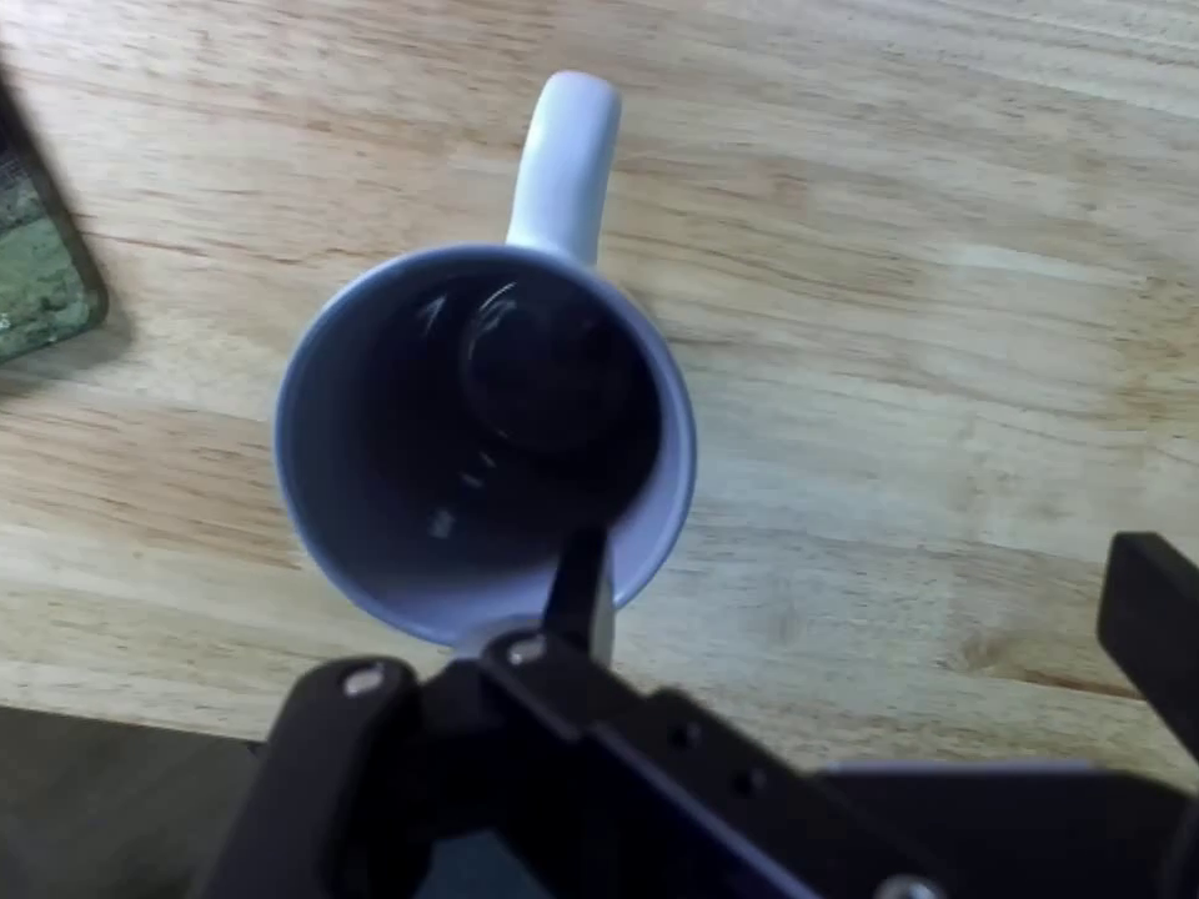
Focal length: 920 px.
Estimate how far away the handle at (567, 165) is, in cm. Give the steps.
Actual size ≈ 1.9 cm
Endpoints: (522, 157), (609, 173)
Size in the image = √((609 − 522)² + (173 − 157)²) = 88 px
Distance from the camera = focal length × actual size / size in the image = 920 × 1.9 / 88 = 19.9 cm
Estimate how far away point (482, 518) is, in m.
0.248
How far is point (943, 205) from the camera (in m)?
0.300
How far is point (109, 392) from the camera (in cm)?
30.3
